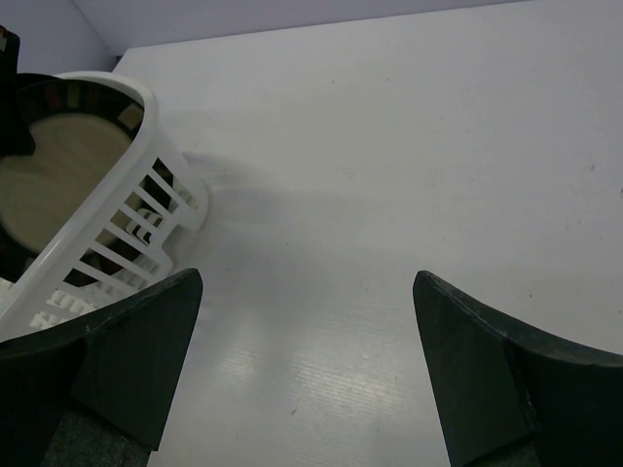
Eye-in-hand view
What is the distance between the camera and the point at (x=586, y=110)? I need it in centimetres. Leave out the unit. 42.6
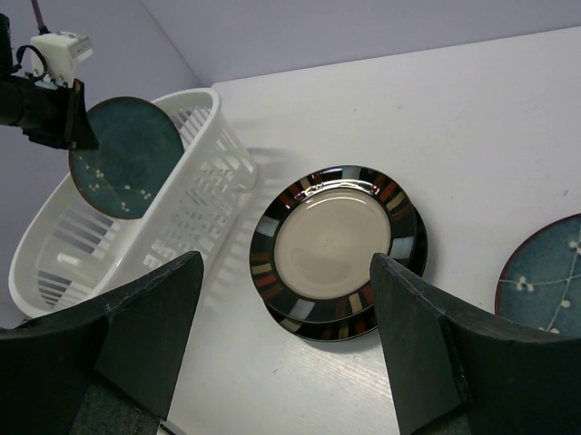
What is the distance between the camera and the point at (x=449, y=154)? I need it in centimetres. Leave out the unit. 48.1
